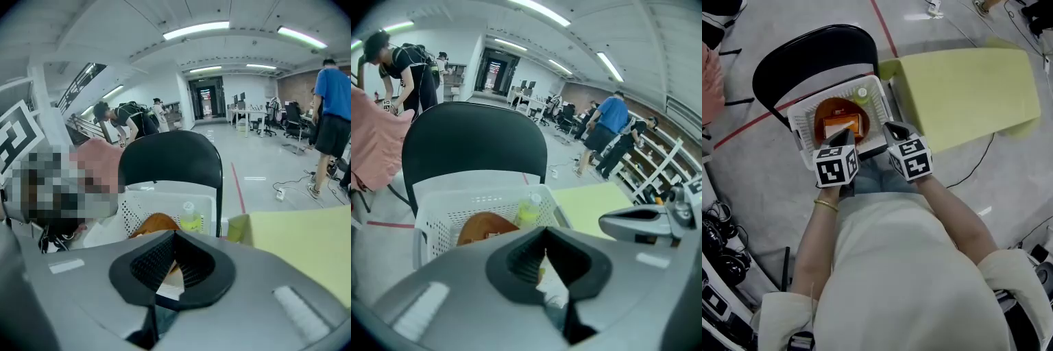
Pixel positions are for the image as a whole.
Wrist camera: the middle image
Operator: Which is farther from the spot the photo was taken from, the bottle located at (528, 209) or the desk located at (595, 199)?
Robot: desk
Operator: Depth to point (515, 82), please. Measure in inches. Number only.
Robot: 161.0
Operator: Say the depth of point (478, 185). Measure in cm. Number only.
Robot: 99.6
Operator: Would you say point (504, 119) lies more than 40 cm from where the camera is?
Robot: No
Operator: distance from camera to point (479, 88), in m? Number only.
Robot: 4.195
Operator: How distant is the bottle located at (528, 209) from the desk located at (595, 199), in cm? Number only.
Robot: 61.5
